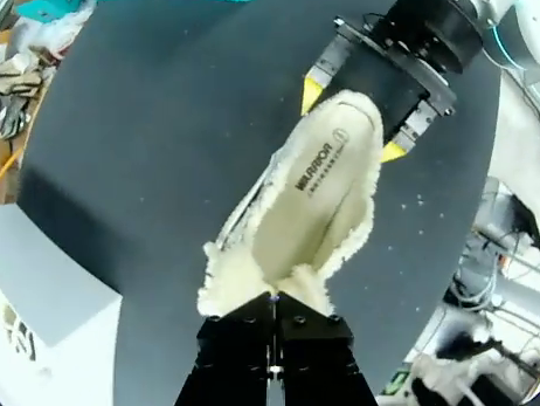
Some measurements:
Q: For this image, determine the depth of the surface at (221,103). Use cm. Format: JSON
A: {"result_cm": 24.7}
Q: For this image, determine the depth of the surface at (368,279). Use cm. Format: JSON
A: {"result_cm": 25.6}
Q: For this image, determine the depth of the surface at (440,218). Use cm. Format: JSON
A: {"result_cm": 25.4}
